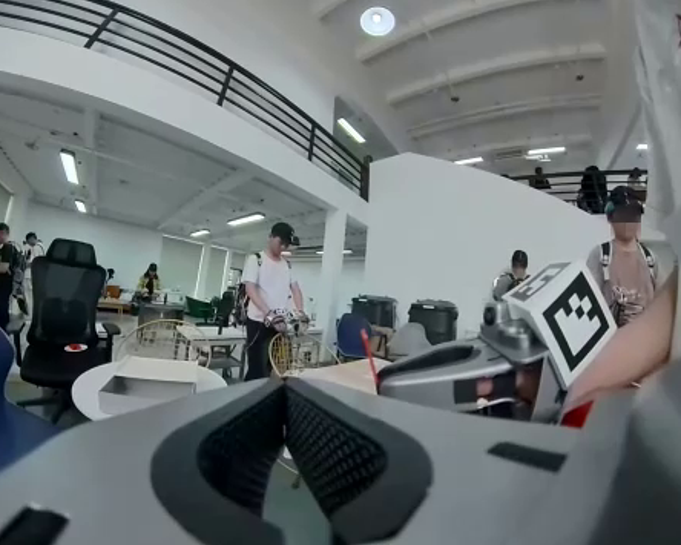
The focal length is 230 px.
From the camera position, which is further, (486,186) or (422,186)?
(422,186)

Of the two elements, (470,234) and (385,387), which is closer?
(385,387)

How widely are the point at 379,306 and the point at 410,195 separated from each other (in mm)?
2088

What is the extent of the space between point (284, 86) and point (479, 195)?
3.48 metres

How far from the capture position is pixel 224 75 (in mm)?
2012

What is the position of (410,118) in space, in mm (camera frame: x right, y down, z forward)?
(2128, -4230, 5878)

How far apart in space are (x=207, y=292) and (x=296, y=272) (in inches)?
105.30

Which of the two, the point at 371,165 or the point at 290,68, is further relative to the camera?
the point at 371,165

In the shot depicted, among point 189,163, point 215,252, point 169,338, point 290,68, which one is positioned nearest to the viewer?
point 189,163

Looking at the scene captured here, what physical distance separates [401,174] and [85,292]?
466.9 cm

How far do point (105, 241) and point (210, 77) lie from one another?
512.6 cm

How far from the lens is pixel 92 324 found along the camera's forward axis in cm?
95.8

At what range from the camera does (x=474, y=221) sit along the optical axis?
3.52m

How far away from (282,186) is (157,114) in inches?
66.75

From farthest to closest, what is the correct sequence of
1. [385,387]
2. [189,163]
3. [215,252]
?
[215,252] > [189,163] > [385,387]

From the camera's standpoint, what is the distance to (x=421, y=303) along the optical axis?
2910 mm

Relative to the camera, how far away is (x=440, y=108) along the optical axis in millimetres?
5296

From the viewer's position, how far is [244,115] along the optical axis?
231.7cm

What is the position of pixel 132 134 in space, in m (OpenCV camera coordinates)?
(-2.314, -1.647, 1.730)

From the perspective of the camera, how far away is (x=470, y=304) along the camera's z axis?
337.5 cm

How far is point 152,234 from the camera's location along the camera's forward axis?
4.92 metres

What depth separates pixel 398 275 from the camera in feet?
12.83

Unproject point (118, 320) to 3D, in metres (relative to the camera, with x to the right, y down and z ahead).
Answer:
(-4.738, 1.121, 3.547)
